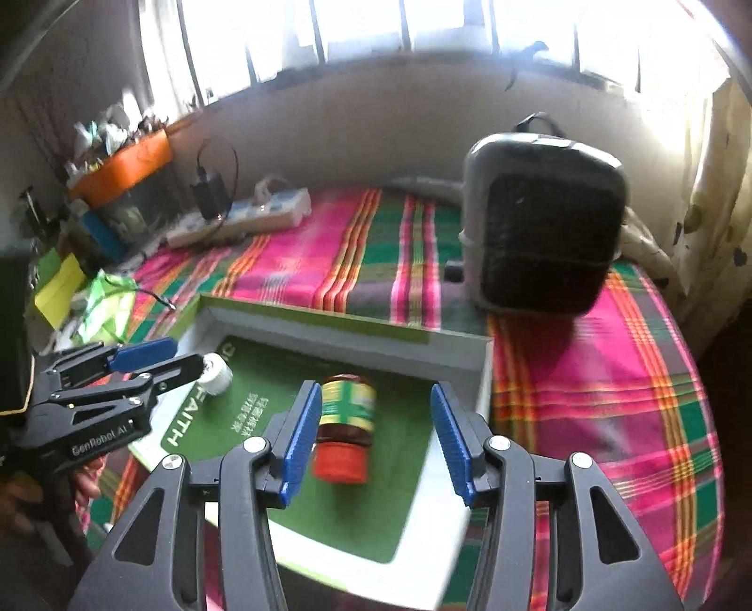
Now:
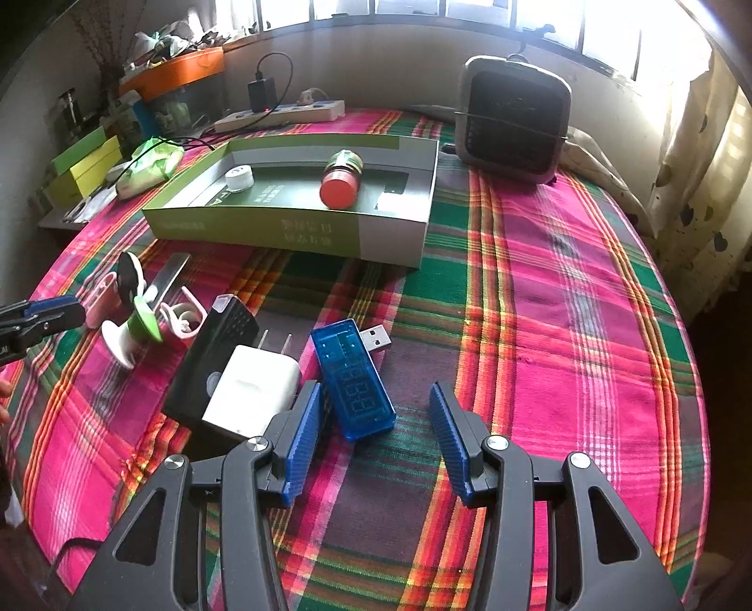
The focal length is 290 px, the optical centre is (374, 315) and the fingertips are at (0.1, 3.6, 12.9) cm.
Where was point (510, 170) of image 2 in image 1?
[543, 315]
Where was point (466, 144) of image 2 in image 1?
[484, 289]
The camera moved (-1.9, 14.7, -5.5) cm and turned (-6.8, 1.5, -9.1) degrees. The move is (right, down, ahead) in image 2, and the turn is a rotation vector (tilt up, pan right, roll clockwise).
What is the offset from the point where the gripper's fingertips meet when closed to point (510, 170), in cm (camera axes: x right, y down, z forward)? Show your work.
In image 1: (543, 315)
Lens distortion: too large to triangulate
Depth by eye ≈ 25.1 cm
Right of the camera ≈ 14.2 cm
Down from the camera ≈ -15.1 cm
Offset = (right, down, depth) - fingertips = (14.2, -15.1, 25.1) - (0.1, 3.6, 12.9) = (14.1, -18.7, 12.2) cm
Between the fingers? no
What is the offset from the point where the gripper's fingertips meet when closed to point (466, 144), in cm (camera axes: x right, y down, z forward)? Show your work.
In image 1: (484, 289)
Lens distortion: too large to triangulate
Depth by eye ≈ 25.0 cm
Right of the camera ≈ 9.6 cm
Down from the camera ≈ -17.7 cm
Offset = (right, down, depth) - fingertips = (9.6, -17.7, 25.0) - (0.1, 3.6, 12.9) = (9.5, -21.3, 12.1) cm
Between the fingers? no
